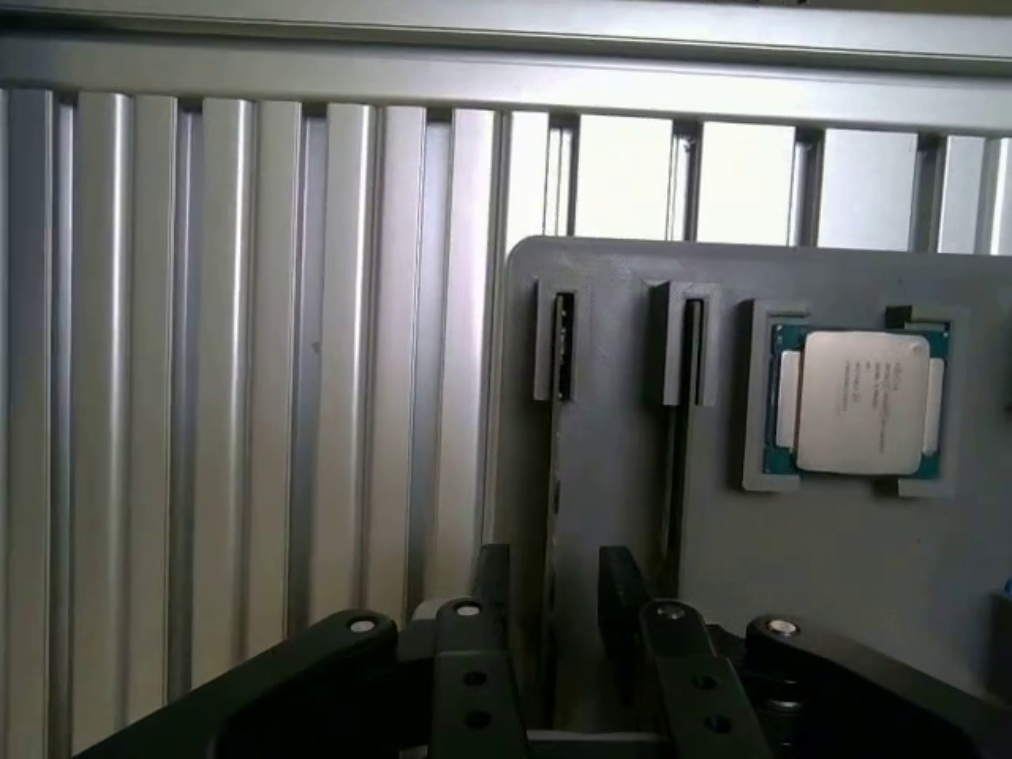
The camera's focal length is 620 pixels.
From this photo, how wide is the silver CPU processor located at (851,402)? 48 millimetres
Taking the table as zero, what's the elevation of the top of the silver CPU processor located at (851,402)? 22 millimetres
